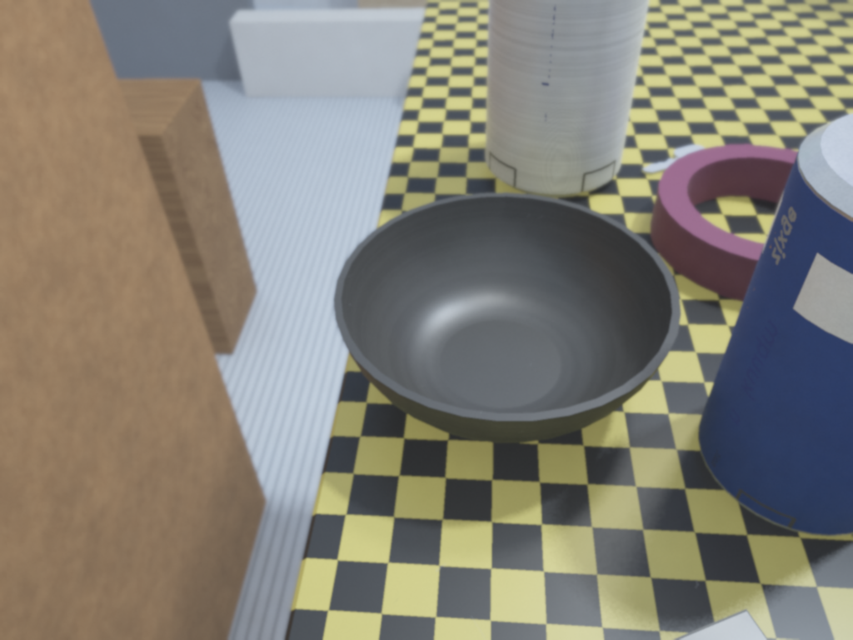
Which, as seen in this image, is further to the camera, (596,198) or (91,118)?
(91,118)

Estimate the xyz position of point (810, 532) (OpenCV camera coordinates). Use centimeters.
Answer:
(12.5, 6.9, 22.6)

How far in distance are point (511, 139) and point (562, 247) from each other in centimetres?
8.6

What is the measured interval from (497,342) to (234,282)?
1.376 m

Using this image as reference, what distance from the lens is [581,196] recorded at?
381 mm

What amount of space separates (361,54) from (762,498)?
2.432m

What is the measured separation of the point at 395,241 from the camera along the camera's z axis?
296mm

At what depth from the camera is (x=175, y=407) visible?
910 millimetres

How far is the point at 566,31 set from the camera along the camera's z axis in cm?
31.4

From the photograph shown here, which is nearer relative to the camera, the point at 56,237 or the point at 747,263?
the point at 747,263

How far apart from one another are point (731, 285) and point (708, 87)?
8.67 inches

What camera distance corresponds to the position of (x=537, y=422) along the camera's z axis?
21.5cm

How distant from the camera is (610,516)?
239mm

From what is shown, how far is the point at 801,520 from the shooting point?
22.3 centimetres

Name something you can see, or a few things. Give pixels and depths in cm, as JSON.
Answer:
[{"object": "bowl", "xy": [506, 315], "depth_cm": 30.8}]

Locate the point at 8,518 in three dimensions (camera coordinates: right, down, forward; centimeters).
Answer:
(-35.7, 17.0, 59.4)

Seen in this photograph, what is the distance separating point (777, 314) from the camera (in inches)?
7.57

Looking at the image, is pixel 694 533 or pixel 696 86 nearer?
pixel 694 533
